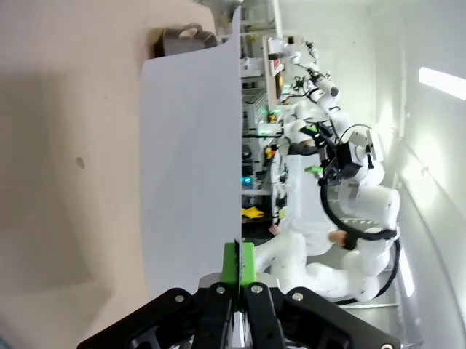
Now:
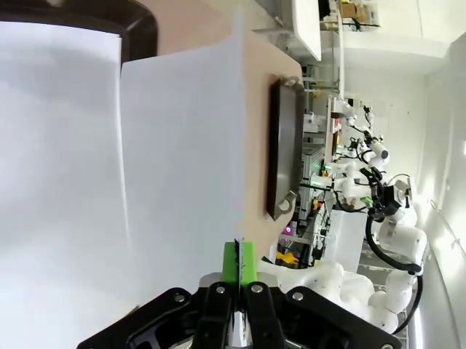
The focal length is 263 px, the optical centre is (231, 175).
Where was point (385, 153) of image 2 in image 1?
[335, 89]
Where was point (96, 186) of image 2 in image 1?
out of view
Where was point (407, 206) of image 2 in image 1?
[370, 167]
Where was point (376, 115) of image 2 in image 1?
[320, 49]
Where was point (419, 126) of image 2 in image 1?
[368, 55]
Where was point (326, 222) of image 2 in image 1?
[284, 169]
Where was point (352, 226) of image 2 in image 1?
hidden
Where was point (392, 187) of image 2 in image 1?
[347, 145]
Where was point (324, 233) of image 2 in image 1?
[283, 181]
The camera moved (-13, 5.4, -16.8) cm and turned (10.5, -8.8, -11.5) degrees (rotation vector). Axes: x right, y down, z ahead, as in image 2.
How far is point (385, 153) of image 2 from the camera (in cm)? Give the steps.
In image 1: (335, 89)
Lens distortion: too large to triangulate
Depth ≈ 168.9 cm
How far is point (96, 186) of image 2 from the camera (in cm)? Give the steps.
In image 1: out of view, so can't triangulate
Depth ≈ 23.3 cm
